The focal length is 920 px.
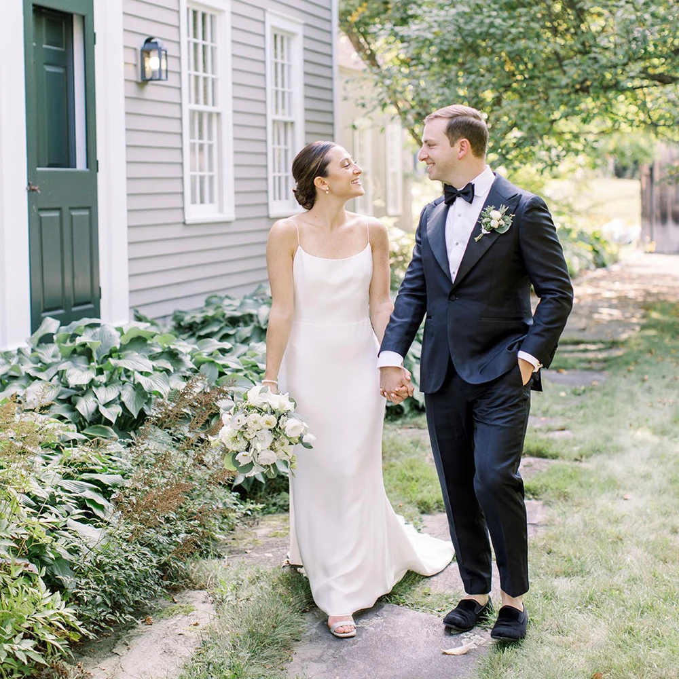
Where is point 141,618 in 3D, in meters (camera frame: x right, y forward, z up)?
(-0.81, 3.78, -1.15)

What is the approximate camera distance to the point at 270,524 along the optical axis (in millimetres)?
5051

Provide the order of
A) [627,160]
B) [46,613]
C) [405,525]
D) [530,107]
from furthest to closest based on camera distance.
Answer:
[627,160], [530,107], [405,525], [46,613]

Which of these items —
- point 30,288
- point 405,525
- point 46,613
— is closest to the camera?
point 46,613

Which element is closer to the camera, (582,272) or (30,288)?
(30,288)

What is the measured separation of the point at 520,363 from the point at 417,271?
23.4 inches

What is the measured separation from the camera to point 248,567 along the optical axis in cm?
429

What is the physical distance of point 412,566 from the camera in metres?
4.18

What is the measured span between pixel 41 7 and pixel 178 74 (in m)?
1.92

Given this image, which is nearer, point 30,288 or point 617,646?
point 617,646

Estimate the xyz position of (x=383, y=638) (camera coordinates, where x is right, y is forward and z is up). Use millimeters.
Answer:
(176, 3633, -1181)

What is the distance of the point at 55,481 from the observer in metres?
3.80

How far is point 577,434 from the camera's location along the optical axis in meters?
6.67

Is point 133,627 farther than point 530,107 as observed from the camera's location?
No

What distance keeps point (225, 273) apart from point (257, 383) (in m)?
4.06

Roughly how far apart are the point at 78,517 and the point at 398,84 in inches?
350

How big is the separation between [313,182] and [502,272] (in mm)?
948

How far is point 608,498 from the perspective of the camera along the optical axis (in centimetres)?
525

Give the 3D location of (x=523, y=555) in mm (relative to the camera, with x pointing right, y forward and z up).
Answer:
(695, 3469, -816)

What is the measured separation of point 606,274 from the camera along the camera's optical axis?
18.9m

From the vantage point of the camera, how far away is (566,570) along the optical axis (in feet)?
13.7

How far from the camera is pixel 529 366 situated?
3.34m

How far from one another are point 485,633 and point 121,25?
19.2 ft
